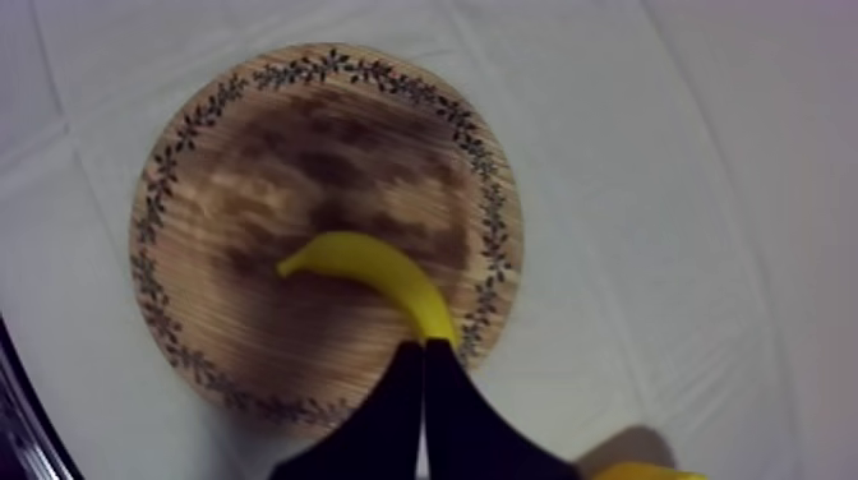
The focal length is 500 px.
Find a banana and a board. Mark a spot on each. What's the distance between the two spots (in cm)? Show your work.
Banana: at (376, 271), depth ≈ 33.8 cm
Board: at (243, 217), depth ≈ 34.7 cm
Offset in the image plane ≈ 10.9 cm
Depth offset = 34.7 - 33.8 = 0.9 cm
Total distance = sqrt(offset in the image plane^2 + depth offset^2) = sqrt(10.9^2 + 0.9^2) = 10.9 cm
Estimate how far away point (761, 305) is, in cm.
46.5
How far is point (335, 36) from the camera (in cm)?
36.7
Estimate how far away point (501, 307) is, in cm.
38.0
